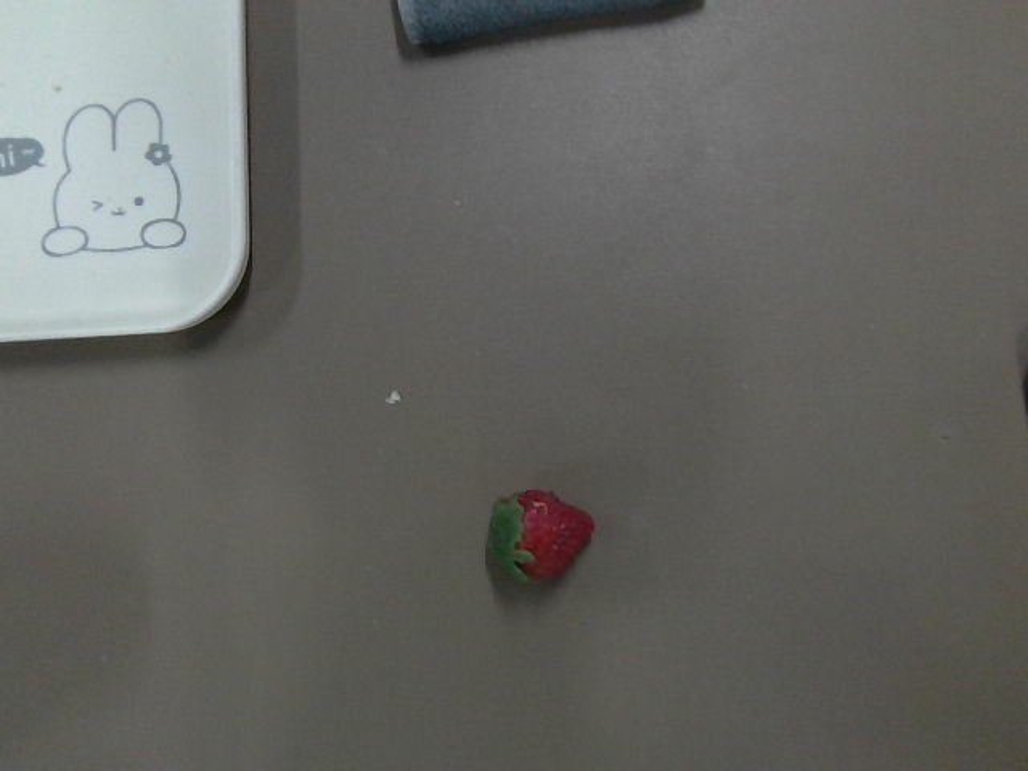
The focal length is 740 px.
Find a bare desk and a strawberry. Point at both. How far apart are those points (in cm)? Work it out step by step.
Bare desk: at (773, 320), depth ≈ 27.9 cm
Strawberry: at (542, 538), depth ≈ 24.9 cm
Offset across the image ≈ 11.6 cm
Depth offset = 27.9 - 24.9 = 3.0 cm
Straight-line distance = sqrt(offset across the image^2 + depth offset^2) = sqrt(11.6^2 + 3.0^2) = 12.0 cm
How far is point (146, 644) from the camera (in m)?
0.284
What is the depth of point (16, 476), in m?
0.293
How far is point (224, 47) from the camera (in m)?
0.301
